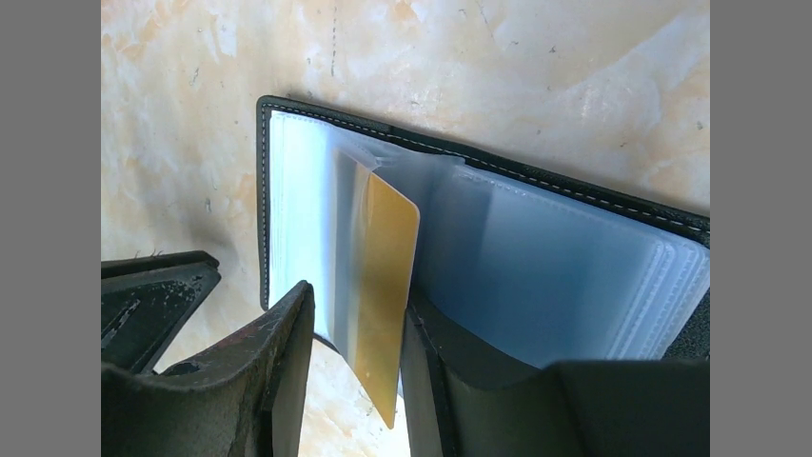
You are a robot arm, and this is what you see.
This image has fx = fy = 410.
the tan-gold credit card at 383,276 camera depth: 5.1 in.
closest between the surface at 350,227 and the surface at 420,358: The surface at 420,358.
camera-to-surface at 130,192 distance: 10.0 in.
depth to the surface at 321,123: 5.6 in.
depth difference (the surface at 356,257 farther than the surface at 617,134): 1.3 in.
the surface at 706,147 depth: 3.8 in.
